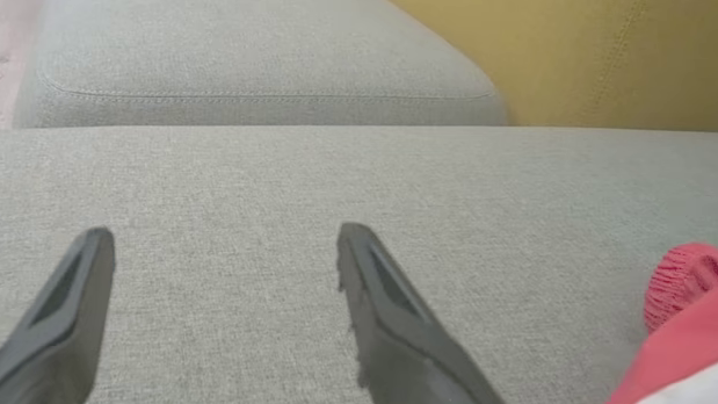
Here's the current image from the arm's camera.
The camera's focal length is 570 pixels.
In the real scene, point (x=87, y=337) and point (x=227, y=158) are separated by 0.30 m, point to point.
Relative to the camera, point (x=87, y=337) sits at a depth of 0.08 m.
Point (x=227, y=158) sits 0.37 m from the camera.
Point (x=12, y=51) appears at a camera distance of 1.37 m.
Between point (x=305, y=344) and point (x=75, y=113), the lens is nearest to point (x=305, y=344).
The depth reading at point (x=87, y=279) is 0.08 m.
